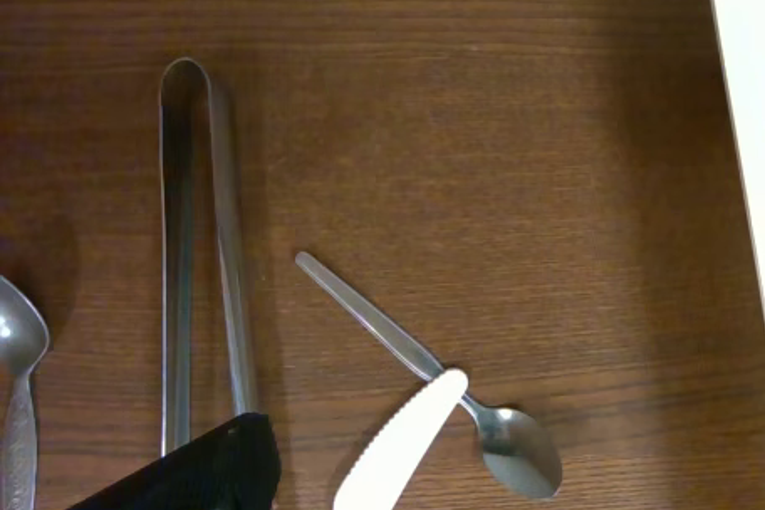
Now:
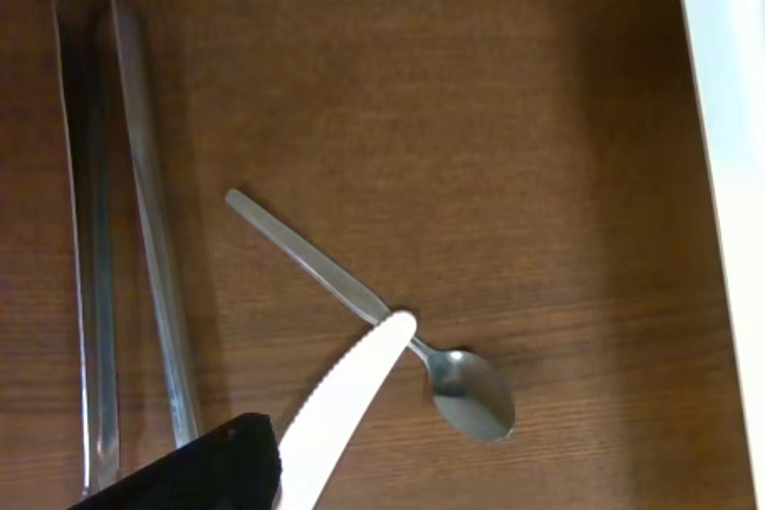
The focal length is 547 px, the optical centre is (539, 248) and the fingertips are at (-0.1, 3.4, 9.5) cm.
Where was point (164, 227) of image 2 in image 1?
[240, 286]
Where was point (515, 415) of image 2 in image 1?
[562, 473]
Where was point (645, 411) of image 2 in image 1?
[689, 474]
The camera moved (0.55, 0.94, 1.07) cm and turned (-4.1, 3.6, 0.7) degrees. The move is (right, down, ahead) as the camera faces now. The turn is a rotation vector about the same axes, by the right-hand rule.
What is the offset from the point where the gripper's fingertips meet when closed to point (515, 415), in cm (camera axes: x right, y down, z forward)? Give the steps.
In image 1: (562, 473)
Lens distortion: small
Without the rotation = (562, 473) rotated by (4.1, -3.6, -0.7) degrees = (530, 428)
Parallax in x = 530 - 515 = 15 px
Pixels from centre = 530 - 539 = -9 px
Depth = (focal length · move right - pixels from centre · move ahead) / parallax = (547 · 0.55 - (-9) · 1.07) / 15 = (300.85 - (-9.63)) / 15 = 310.48 / 15 = 20.7 cm
Right of the camera = (x - centre x) · depth / focal length = (515 - 539) · 20.7 / 547 = -0.9 cm
Down from the camera = (y - centre y) · depth / focal length = (415 - 248) · 20.7 / 547 = 6.3 cm
Offset = (right, down, depth) - fingertips = (-0.9, 6.3, 20.7) - (-0.1, 3.4, 9.5) = (-0.8, 2.9, 11.2) cm
Is that point where the fingertips would close? no
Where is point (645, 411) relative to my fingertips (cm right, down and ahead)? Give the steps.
In image 1: (689, 474)
Lens distortion: small, but the point shifts too little to triangulate reliably
Estimated depth ≈ 22.6 cm
Right of the camera = (x - centre x) · depth / focal length = (645 - 539) · 22.6 / 547 = 4.4 cm
Down from the camera = (y - centre y) · depth / focal length = (411 - 248) · 22.6 / 547 = 6.7 cm
Offset = (right, down, depth) - fingertips = (4.4, 6.7, 22.6) - (-0.1, 3.4, 9.5) = (4.5, 3.3, 13.1) cm
Is that point where the fingertips would close? no
